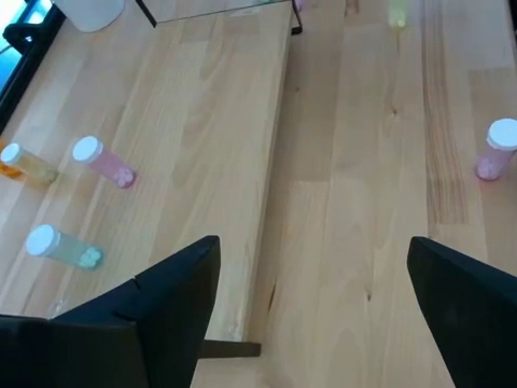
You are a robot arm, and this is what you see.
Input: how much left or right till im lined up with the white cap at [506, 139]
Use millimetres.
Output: About 166 millimetres right, I think.
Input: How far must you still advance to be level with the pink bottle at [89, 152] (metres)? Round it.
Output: Roughly 0.22 metres.
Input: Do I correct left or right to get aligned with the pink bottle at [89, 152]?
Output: Confirmed: left.
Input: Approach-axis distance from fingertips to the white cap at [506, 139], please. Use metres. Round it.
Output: Looks like 0.17 metres.
